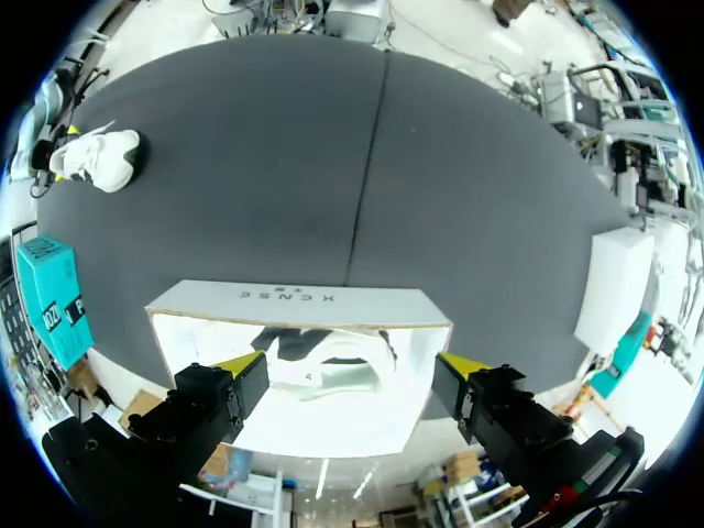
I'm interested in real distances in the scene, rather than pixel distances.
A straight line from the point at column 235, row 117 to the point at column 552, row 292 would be 66.6 centimeters long.
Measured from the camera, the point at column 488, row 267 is 33.6 centimeters away.
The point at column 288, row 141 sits 25.7 centimeters from the camera.
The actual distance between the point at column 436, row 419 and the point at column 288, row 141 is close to 62.5 centimeters.
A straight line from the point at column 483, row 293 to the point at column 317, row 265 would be 27.4 centimeters long.
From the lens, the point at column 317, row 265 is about 31.0 centimeters away.
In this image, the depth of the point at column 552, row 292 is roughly 37.3 centimeters.
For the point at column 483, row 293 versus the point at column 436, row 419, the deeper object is the point at column 436, row 419.
